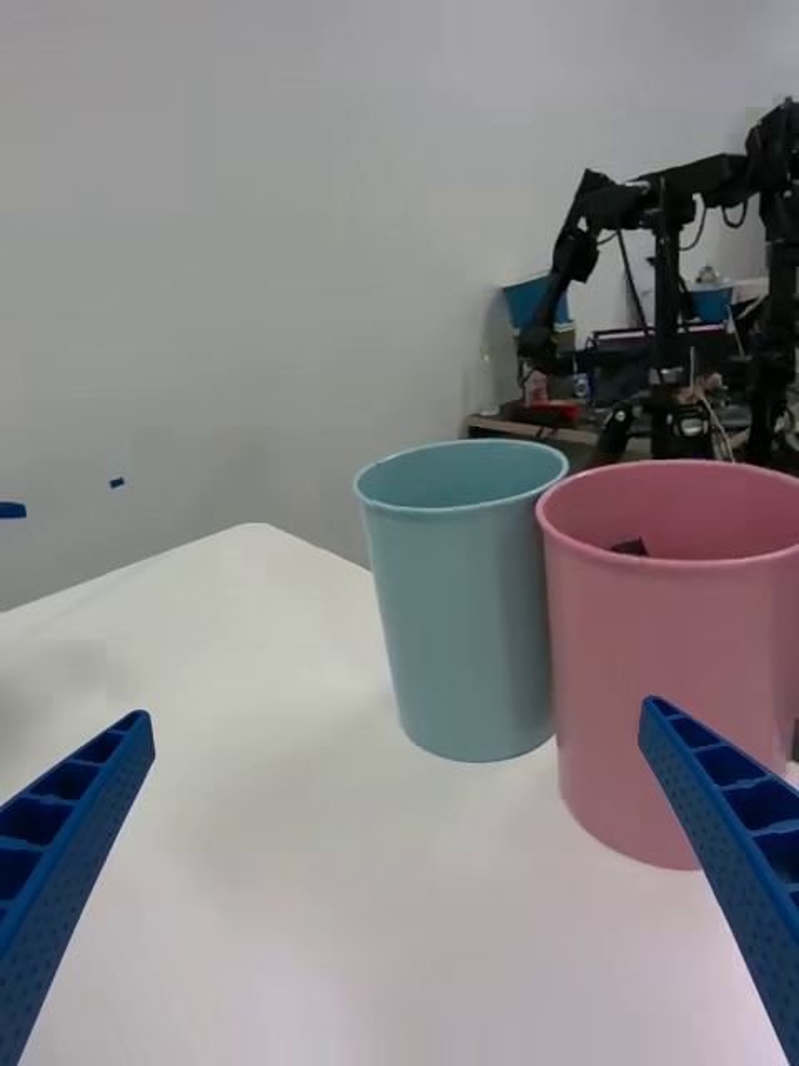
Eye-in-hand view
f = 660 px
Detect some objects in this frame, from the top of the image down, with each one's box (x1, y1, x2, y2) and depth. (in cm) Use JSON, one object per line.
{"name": "blue container", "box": [503, 273, 571, 330], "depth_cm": 191.5}
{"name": "blue container", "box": [691, 286, 732, 325], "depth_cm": 241.7}
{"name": "clear bottle", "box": [478, 345, 499, 416], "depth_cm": 211.5}
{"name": "light blue plastic bin", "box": [355, 440, 568, 761], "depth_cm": 43.6}
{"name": "pink plastic bin", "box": [538, 461, 799, 869], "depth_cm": 32.5}
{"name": "black object", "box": [611, 538, 649, 558], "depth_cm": 46.5}

